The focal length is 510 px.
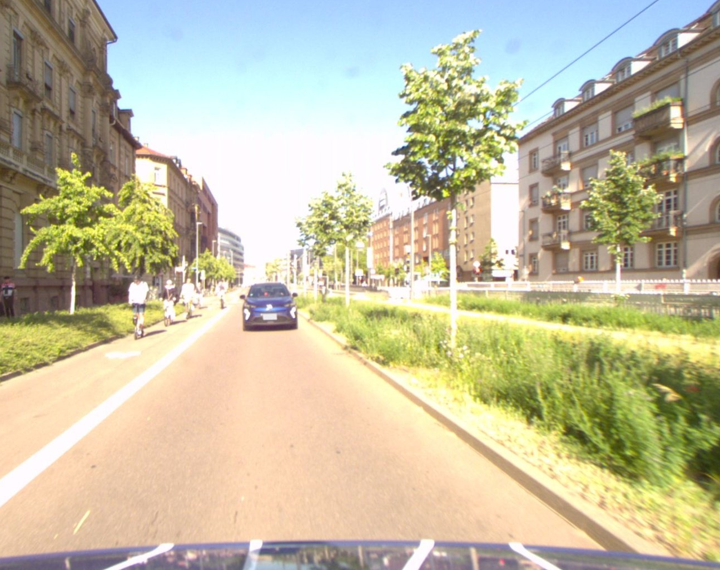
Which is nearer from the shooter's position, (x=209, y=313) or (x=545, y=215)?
(x=209, y=313)

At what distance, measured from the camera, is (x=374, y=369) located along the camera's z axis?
30.5 feet

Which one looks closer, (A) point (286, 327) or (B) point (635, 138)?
(A) point (286, 327)

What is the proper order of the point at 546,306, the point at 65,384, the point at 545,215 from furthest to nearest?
the point at 545,215
the point at 546,306
the point at 65,384

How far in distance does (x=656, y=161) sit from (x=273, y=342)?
30.2m

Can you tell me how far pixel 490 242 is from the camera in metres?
71.0

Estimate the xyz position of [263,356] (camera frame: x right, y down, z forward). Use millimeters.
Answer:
(-2348, 1649, 11474)

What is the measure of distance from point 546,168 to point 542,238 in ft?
20.0

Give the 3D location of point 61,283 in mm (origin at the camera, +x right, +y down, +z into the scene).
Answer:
(-16061, -87, 24430)

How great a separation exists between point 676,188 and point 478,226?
47.9 metres

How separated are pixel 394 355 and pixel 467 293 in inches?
1105

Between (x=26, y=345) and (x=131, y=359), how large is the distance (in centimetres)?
226

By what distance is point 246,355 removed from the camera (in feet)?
38.2

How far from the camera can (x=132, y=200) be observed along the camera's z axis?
87.2ft

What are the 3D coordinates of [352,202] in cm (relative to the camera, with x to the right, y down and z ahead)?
(-52, -295, 1863)

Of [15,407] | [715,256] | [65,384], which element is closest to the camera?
[15,407]

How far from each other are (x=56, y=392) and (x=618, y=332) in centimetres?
1637

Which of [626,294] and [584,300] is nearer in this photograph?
[626,294]

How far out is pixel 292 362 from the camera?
10.7 m

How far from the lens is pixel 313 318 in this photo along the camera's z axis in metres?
18.6

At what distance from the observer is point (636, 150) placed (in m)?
38.3

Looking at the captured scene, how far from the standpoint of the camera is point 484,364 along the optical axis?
26.4 feet

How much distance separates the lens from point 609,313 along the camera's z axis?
18620 mm
